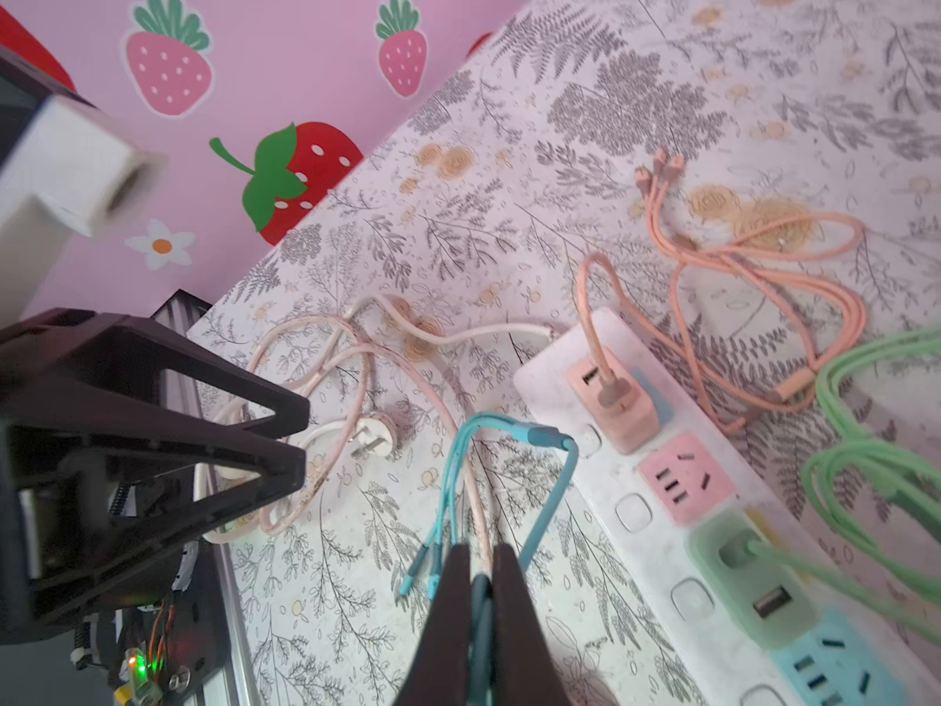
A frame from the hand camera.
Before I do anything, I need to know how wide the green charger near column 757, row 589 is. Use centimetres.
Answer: Roughly 2.4 cm.
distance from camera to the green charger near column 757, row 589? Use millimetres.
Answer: Approximately 143 mm.
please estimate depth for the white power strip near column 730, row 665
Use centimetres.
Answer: 17.2 cm or so.
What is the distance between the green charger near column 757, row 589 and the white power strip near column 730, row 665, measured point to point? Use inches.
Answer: About 2.2 in.
